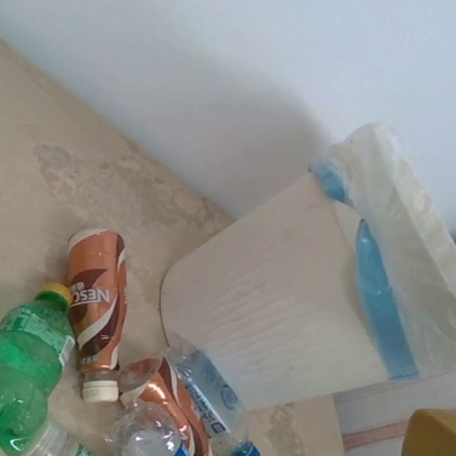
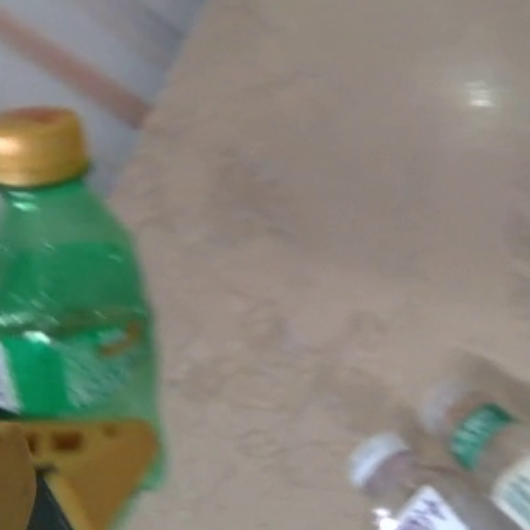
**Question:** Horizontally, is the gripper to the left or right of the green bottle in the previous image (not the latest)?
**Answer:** right

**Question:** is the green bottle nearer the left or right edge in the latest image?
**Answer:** left

